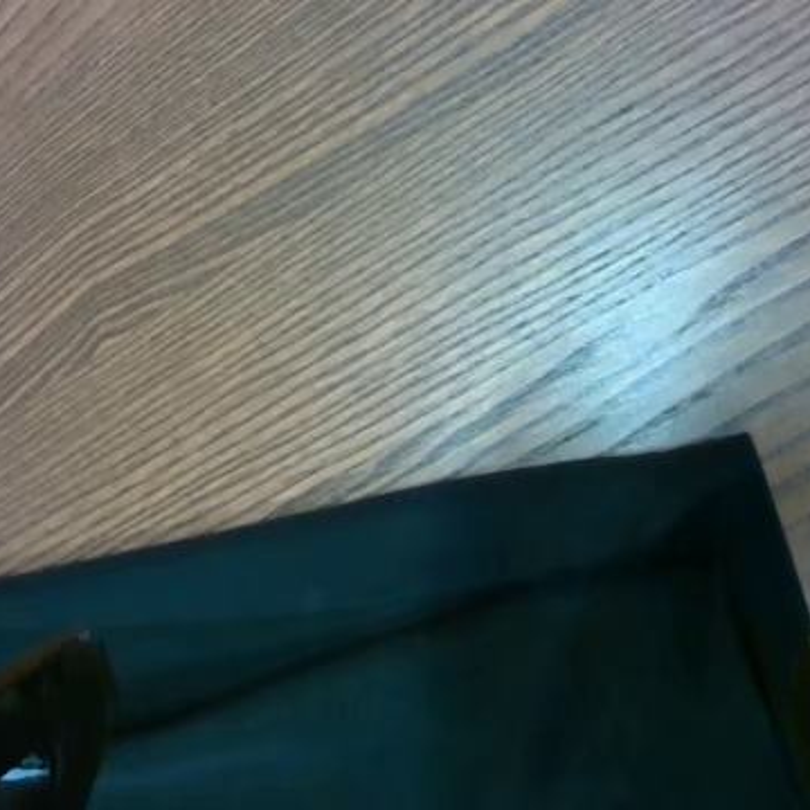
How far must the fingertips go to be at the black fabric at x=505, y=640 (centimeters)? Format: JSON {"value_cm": 12.3}
